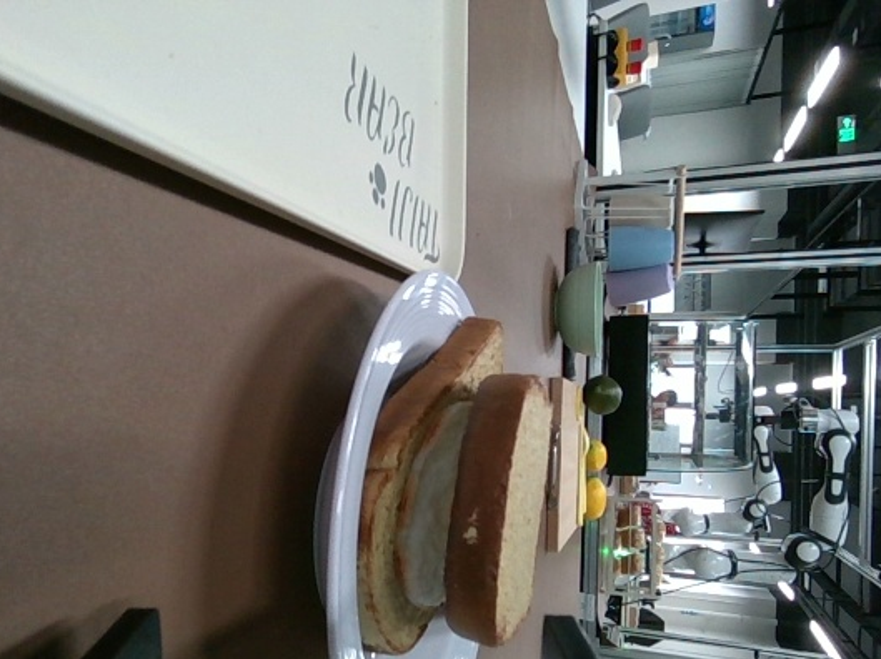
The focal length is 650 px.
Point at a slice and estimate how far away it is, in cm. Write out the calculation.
Location: (500, 486)
Endpoints: (481, 642), (513, 374)
Apparent size = √((513 - 481)² + (642 - 374)²) = 270 px
Real size ≈ 9.9 cm
Distance from the camera = focal length × real size / apparent size = 650 × 9.9 / 270 = 23.8 cm
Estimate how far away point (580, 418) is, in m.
1.05
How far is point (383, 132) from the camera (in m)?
0.30
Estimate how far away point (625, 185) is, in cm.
113.2
